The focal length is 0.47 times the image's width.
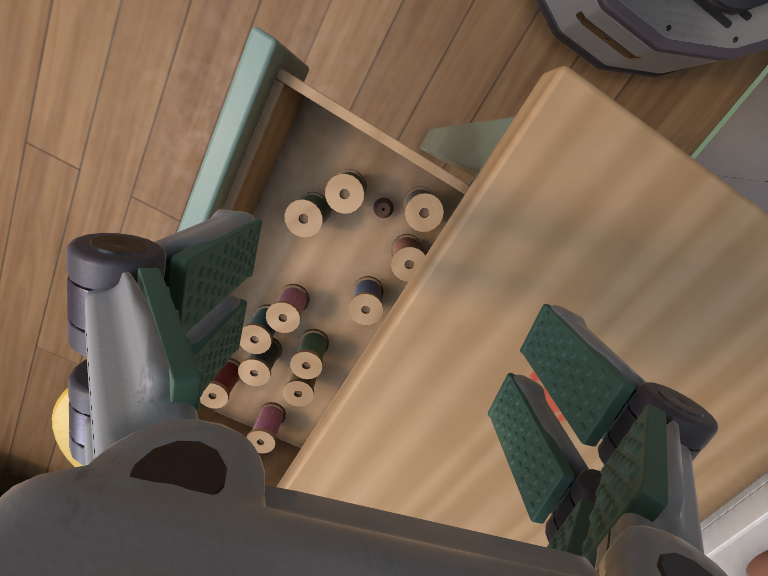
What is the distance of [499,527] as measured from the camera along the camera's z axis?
310mm

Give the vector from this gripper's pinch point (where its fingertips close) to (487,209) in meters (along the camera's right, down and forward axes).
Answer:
(0.058, -0.060, 0.082)

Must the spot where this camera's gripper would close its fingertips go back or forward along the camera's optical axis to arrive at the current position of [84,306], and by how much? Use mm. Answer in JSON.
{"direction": "back", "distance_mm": 59}

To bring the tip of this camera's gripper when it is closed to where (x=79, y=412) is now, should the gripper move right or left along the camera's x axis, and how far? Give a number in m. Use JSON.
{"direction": "left", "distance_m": 0.065}

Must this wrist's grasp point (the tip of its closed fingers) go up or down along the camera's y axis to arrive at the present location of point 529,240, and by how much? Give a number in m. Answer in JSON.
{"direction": "up", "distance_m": 0.044}

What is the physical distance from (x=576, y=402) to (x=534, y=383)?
3.6 centimetres

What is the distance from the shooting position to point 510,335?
0.241 metres

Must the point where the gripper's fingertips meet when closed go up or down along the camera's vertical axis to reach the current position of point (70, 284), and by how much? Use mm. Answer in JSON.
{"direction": "up", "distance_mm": 17}

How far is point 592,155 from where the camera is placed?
0.199 metres

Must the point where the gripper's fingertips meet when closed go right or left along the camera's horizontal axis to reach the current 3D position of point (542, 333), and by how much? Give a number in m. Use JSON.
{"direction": "right", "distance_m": 0.052}

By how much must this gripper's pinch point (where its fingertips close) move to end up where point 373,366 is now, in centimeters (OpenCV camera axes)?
(-0.8, 3.7, 12.3)

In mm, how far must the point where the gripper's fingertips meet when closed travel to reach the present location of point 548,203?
137

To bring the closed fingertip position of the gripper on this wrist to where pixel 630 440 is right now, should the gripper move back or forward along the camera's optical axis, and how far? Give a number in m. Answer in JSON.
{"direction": "back", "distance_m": 0.052}

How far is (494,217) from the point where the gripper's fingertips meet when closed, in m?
0.118

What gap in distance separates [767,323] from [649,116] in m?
0.849

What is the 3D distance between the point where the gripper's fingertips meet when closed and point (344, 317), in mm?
251

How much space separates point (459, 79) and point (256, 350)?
786 millimetres

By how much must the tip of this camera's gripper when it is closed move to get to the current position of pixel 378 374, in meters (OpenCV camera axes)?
(-0.005, 0.043, 0.125)

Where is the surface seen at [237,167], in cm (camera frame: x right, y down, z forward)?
(-10.1, -8.3, 25.6)

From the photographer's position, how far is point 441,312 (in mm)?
235
